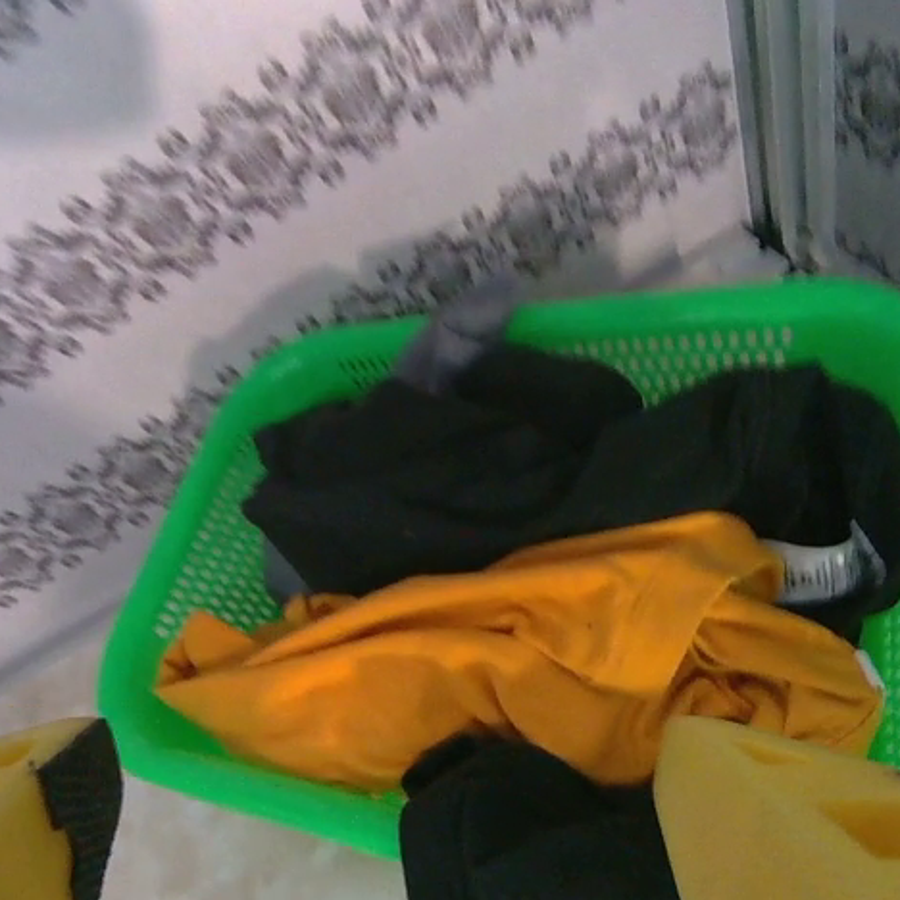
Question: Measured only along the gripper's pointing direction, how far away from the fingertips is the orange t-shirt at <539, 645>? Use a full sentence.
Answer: The forward offset of the orange t-shirt at <539, 645> from the gripper's fingertips along the approach axis is 15.6 cm.

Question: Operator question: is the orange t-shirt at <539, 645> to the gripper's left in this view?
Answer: no

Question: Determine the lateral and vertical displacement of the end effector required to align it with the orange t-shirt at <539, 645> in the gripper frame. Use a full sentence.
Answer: To center the orange t-shirt at <539, 645> on the tool axis, the gripper moves 5.8 cm to the right and 10.9 cm down.

